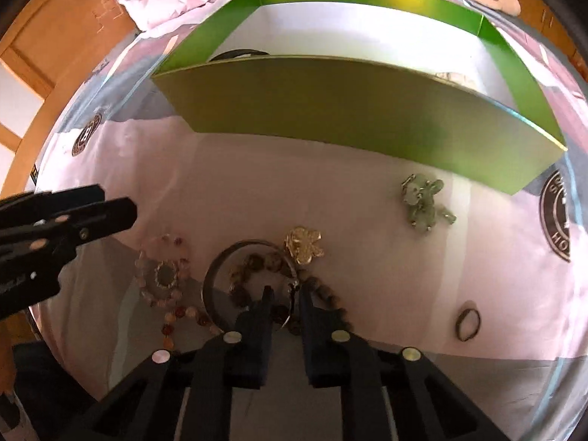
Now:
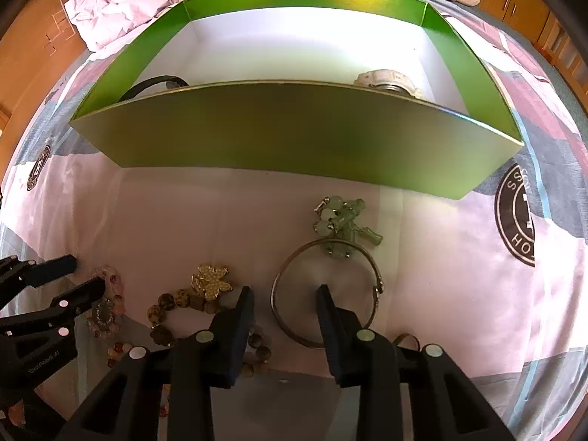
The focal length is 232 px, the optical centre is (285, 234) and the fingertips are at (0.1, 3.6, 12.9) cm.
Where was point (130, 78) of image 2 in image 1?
[210, 48]
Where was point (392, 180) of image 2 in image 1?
[461, 169]
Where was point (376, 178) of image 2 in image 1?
[448, 166]
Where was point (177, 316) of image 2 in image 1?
[261, 279]
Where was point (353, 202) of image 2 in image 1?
[434, 182]
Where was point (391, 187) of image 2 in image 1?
[460, 176]
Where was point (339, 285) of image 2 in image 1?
[418, 256]
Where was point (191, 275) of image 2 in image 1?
[286, 236]
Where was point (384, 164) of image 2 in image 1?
[455, 154]
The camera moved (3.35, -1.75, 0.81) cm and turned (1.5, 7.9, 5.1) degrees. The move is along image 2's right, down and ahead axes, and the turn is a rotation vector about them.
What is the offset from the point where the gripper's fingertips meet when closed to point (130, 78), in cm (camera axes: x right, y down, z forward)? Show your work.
Same point in image 1: (210, 48)
Lens distortion: too large to triangulate
Depth by eye ≈ 13.7 cm
Right of the camera ≈ -13.9 cm
Down from the camera ≈ -14.0 cm
Offset = (right, down, depth) − fingertips = (-13.9, -14.0, 13.7) − (0.1, 3.6, 12.9) = (-14.0, -17.6, 0.8) cm
Between the fingers? no
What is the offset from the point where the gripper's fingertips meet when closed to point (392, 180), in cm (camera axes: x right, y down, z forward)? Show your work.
Same point in image 1: (461, 169)
Lens distortion: too large to triangulate
Depth by eye ≈ 12.7 cm
Right of the camera ≈ 6.4 cm
Down from the camera ≈ -3.2 cm
Offset = (right, down, depth) − fingertips = (6.4, -3.2, 12.7) − (0.1, 3.6, 12.9) = (6.3, -6.8, -0.2) cm
Between the fingers? no
